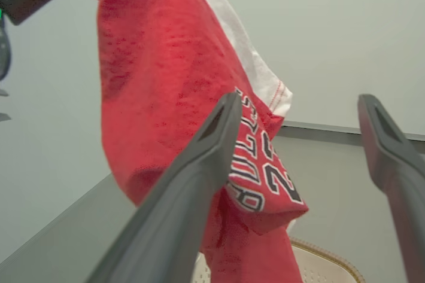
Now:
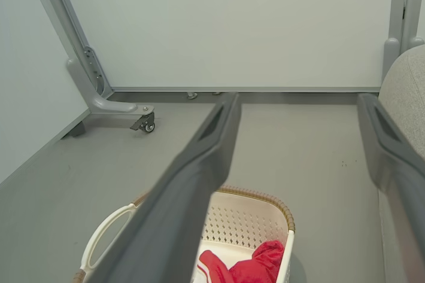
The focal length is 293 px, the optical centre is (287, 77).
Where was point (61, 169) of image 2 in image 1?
hidden
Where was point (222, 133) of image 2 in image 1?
on the gripper
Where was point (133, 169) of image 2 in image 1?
hidden
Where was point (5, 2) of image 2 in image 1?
hidden
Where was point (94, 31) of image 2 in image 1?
hidden
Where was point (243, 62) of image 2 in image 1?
[311, 99]
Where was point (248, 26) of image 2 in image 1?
[320, 64]
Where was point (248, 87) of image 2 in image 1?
[314, 124]
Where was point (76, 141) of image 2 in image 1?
hidden
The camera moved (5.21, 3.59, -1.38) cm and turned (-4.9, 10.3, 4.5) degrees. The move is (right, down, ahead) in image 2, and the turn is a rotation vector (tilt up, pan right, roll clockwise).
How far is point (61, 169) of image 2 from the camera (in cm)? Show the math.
Same point in image 1: hidden, so can't triangulate
Depth ≈ 82.0 cm
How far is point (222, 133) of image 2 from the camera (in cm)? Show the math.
Same point in image 1: it moves with the camera, so can't triangulate
Depth ≈ 8.9 cm
